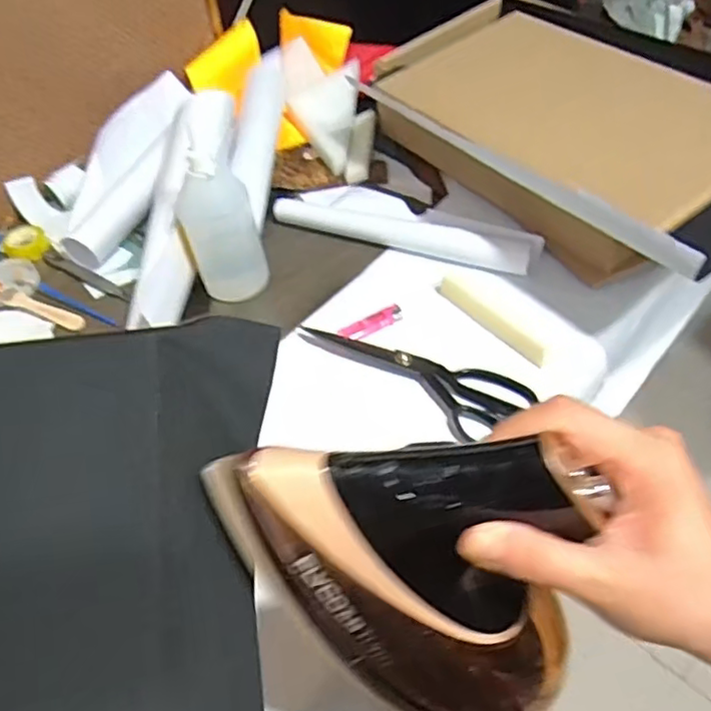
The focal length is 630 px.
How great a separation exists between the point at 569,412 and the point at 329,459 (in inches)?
4.09

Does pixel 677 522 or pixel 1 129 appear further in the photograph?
pixel 1 129

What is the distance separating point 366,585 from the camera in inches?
9.96

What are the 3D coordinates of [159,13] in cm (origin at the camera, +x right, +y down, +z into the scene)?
(-27.1, -47.3, 88.6)

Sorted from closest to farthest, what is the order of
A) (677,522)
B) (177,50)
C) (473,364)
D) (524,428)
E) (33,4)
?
(677,522) < (524,428) < (473,364) < (33,4) < (177,50)

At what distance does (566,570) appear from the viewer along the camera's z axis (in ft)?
0.807

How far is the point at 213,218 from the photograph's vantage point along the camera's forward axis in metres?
0.649

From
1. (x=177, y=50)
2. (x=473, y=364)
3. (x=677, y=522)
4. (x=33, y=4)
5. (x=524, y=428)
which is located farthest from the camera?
(x=177, y=50)

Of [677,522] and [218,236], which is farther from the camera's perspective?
[218,236]

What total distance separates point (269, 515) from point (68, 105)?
0.818 m

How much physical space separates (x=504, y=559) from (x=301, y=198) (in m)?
0.640

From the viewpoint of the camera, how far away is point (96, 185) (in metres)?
0.783

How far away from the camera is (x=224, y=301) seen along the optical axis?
72.7 cm

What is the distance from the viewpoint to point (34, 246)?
0.820 m

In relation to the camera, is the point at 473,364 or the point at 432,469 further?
the point at 473,364

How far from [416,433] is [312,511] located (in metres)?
0.351

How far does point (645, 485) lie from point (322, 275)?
543 mm

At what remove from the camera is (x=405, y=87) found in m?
0.782

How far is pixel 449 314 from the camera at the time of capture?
67.8 centimetres

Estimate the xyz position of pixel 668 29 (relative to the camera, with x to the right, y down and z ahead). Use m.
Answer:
(0.699, -0.728, 1.411)

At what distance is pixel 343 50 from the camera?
976mm

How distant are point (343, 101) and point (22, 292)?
49.5 cm

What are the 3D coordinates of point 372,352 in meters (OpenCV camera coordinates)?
(0.017, -0.002, 0.639)
